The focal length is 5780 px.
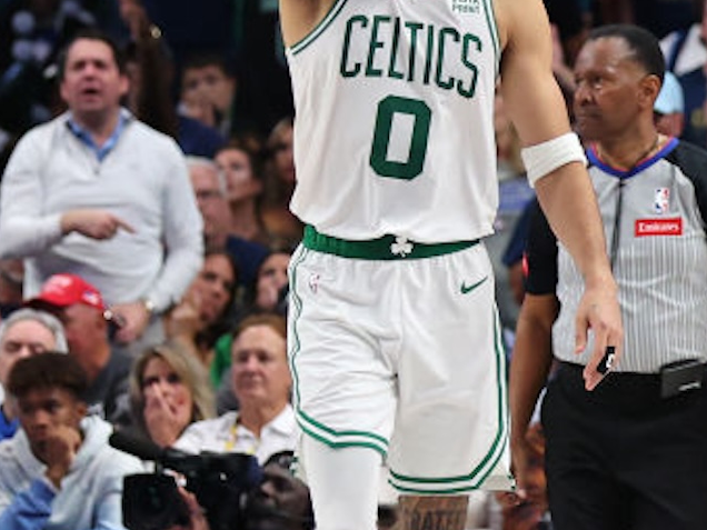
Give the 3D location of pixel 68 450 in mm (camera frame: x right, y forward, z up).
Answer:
(-980, 19892, -639)

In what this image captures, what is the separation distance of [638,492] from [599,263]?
2032 mm

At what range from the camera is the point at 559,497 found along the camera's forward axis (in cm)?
1635

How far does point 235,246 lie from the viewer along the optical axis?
939 inches

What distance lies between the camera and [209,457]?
18.4 meters

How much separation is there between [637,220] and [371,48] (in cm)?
248

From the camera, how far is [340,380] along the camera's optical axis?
13912 millimetres

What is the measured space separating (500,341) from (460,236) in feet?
1.19

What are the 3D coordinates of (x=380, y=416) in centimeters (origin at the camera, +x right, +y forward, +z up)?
(7, 1393, -36)

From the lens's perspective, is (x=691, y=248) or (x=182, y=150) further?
(x=182, y=150)

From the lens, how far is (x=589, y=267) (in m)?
14.3

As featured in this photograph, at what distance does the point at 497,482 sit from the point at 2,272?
9.16m

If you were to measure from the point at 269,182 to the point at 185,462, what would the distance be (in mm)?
6145

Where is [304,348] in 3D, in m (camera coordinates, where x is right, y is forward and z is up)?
(-0.12, 14.15, -0.20)

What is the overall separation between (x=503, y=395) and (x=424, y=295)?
46cm

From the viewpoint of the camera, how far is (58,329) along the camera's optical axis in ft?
68.3

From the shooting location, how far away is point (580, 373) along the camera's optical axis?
53.6 feet

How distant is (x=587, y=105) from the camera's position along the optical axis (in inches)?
641

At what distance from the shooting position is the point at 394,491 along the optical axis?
14.7 meters
